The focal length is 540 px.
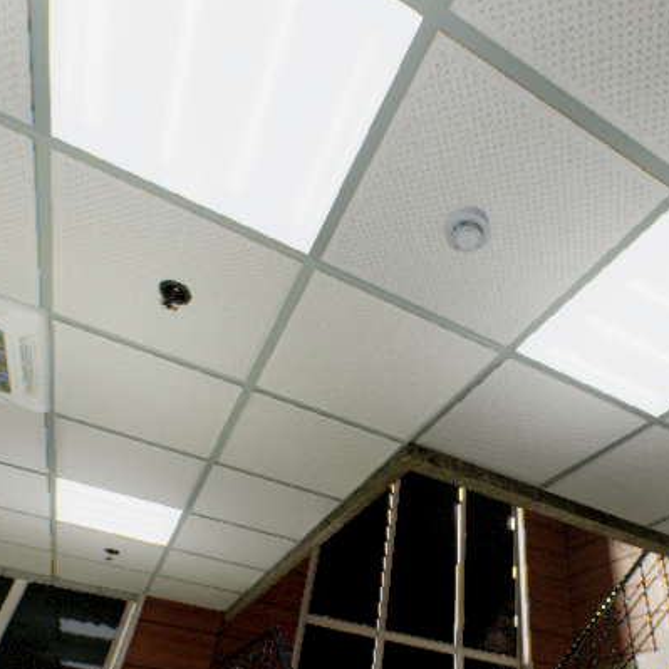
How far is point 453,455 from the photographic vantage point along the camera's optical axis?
323 centimetres

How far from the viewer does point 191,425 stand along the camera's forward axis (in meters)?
3.45

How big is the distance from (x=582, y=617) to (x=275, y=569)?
6420 millimetres

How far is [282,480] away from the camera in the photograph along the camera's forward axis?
382 cm

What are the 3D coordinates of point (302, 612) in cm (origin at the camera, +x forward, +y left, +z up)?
(708, 44, -386)

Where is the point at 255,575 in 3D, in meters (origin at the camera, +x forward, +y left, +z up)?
(5.53, 0.82, -2.57)

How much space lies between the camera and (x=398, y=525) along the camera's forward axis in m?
8.65

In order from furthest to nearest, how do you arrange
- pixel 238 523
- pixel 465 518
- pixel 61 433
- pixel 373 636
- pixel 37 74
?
pixel 465 518 → pixel 373 636 → pixel 238 523 → pixel 61 433 → pixel 37 74

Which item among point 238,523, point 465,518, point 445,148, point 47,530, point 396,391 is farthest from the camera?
point 465,518

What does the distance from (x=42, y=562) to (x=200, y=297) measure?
5.08 metres

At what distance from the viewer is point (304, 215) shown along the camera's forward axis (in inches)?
85.6

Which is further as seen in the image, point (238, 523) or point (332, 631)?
point (332, 631)

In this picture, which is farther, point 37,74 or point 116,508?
point 116,508

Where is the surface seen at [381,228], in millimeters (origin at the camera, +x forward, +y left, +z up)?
(2147, -194, 393)

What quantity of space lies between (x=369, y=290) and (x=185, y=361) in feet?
3.81

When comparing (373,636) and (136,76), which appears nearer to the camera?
(136,76)

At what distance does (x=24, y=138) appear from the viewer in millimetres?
2181

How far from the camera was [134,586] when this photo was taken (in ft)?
20.9

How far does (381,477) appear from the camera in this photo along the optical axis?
3426mm

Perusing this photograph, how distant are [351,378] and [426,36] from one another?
1611mm

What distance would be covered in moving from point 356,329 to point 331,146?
34.4 inches

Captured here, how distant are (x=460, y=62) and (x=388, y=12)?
0.24m

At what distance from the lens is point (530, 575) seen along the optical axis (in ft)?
28.8
